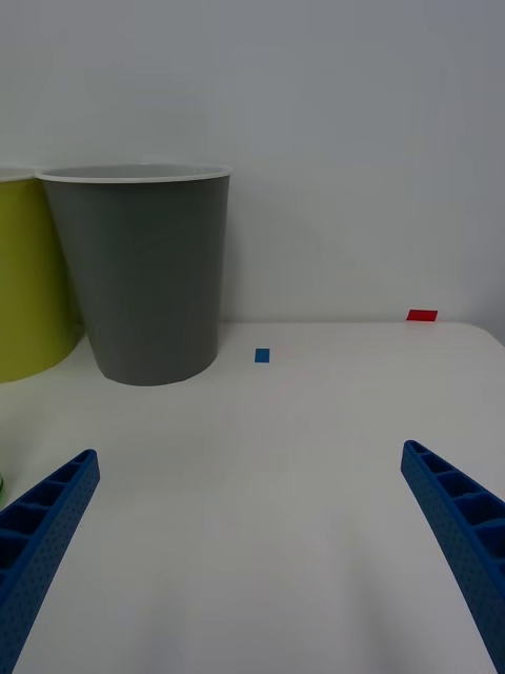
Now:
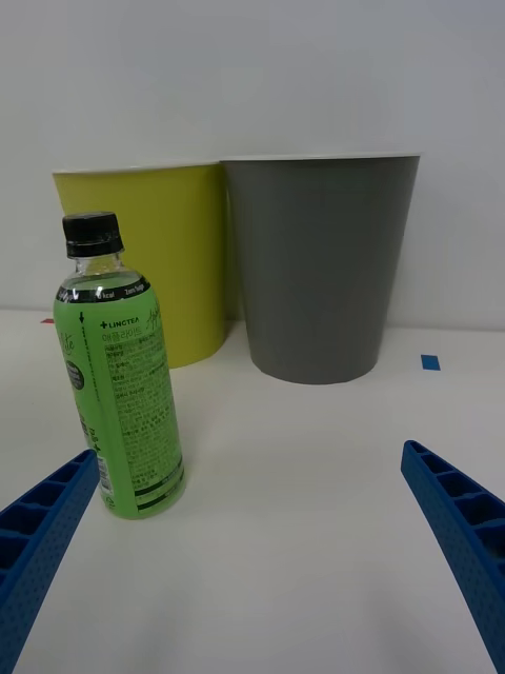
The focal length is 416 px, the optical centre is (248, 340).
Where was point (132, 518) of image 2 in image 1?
out of view
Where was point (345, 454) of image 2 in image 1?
[169, 452]
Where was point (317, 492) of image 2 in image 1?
[137, 491]
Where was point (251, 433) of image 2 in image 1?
[86, 441]
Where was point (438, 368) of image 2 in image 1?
[268, 361]
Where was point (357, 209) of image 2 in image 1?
[167, 226]
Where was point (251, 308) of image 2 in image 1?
[88, 318]
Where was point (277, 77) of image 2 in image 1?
[102, 85]
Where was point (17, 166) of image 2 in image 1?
out of view
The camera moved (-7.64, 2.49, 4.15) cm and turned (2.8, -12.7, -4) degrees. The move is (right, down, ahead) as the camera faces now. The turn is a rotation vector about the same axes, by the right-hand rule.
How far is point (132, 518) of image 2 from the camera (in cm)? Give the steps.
Match in image 1: out of view, so can't triangulate
Depth by eye ≈ 29.2 cm
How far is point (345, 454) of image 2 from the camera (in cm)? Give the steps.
Match in image 1: (169, 452)
Lens distortion: small
With the camera's turn undone = (169, 452) rotated by (-2.8, 12.7, 4) degrees = (253, 469)
Parallax in x = 253 - 345 = -92 px
Pixels from centre = 253 - 248 = 5 px
Depth = (focal length × move right - pixels from centre × move ahead) / parallax = (416 × (-7.64) - 5 × 4.15) / (-92) = (-3178.24 - 20.75) / (-92) = -3198.99 / (-92) = 34.8 cm
